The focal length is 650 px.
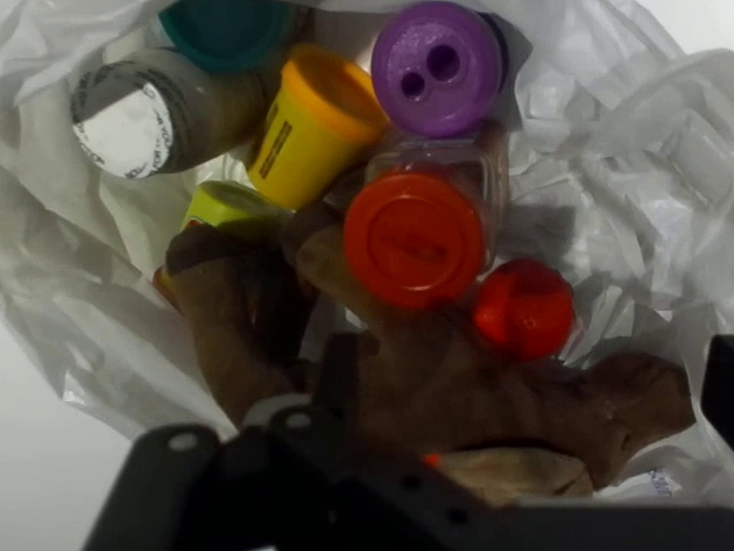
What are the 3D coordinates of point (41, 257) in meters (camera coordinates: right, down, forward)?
(-0.121, -0.007, 0.252)

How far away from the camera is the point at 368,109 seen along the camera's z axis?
0.260 meters

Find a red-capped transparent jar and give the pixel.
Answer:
(415, 241)

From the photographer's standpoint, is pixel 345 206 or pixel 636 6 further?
pixel 345 206

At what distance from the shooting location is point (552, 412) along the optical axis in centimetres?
25.0

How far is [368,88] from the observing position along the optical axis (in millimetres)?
273

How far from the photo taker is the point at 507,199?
27.1 centimetres

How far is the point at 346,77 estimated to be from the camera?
10.51 inches

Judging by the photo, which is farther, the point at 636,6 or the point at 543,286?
the point at 543,286

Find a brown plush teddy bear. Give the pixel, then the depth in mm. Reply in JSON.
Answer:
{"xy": [454, 387], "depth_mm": 251}

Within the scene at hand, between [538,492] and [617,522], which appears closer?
[617,522]

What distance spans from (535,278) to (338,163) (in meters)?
0.096

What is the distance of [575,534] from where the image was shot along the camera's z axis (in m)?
0.089

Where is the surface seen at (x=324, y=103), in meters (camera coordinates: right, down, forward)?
(-0.016, -0.065, 0.243)

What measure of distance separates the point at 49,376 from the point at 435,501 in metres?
0.221

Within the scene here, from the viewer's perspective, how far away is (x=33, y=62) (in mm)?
196

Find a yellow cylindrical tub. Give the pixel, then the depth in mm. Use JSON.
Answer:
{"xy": [300, 141], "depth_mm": 258}

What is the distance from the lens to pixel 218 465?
0.358 ft

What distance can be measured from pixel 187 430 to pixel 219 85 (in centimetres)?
17.1

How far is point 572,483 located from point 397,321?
92mm
